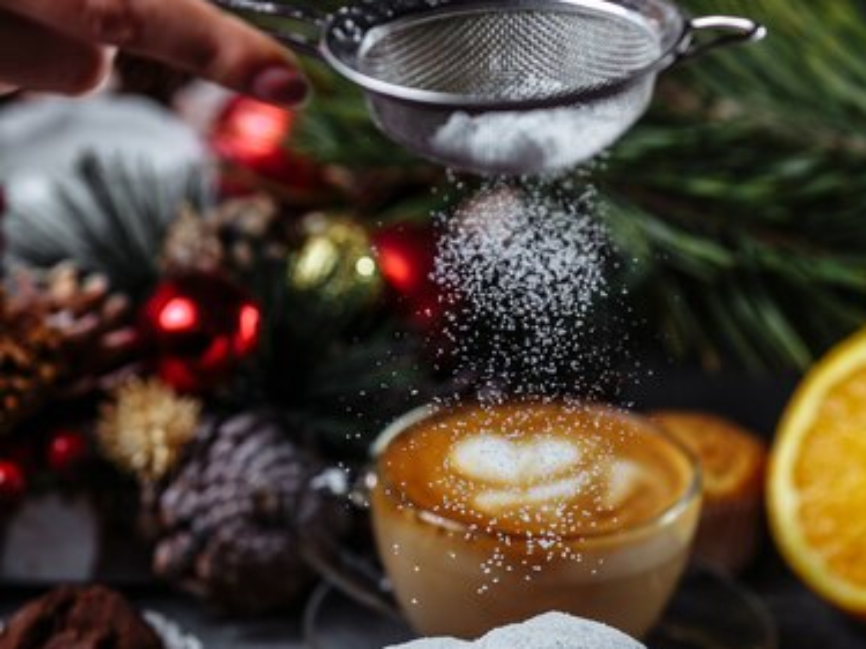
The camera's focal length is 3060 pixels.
distance between the metal sieve located at x=502, y=61 and the red christmas ornament located at x=199, y=329: 20.9 cm
sensor-to-metal sieve distance: 83.5 cm
the red christmas ornament located at x=199, y=329 depth value: 100.8 cm
the pine cone located at x=236, y=516 minus the glass cup of cappuccino located at x=532, y=513 depth: 16.4 cm
the spot at pixel x=520, y=476 depth value: 82.7 cm
the spot at pixel x=855, y=446 camera distance: 103.6 cm
